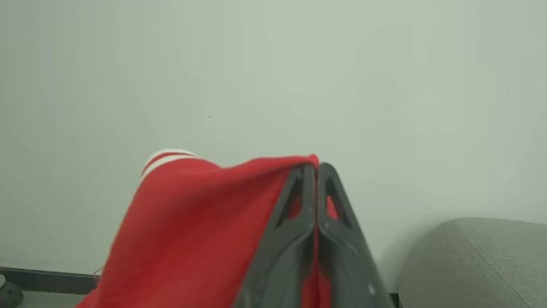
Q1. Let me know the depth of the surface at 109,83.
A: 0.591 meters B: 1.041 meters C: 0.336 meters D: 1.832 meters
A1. A

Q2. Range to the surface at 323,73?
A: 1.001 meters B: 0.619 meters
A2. B

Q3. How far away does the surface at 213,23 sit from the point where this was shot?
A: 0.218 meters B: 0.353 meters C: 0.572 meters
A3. C

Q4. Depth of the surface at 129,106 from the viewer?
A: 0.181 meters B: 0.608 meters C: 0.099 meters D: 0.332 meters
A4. B

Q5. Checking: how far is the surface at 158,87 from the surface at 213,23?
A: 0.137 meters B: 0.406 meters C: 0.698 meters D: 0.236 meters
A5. A

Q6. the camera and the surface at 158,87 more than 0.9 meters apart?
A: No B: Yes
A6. A

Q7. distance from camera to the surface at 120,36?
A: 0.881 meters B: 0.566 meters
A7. B

